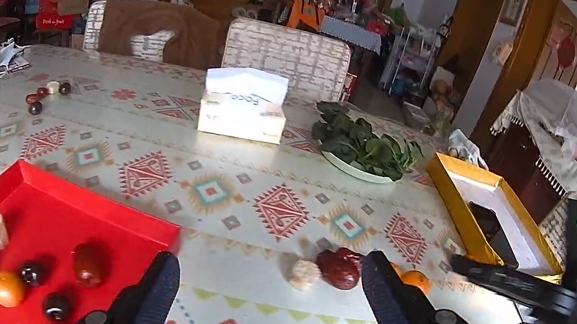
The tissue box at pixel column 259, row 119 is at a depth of 48.6 cm.
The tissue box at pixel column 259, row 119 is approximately 7.0 cm in width.
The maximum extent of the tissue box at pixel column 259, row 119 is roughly 13.6 cm.
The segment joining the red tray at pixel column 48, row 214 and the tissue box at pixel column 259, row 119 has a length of 33.9 cm.
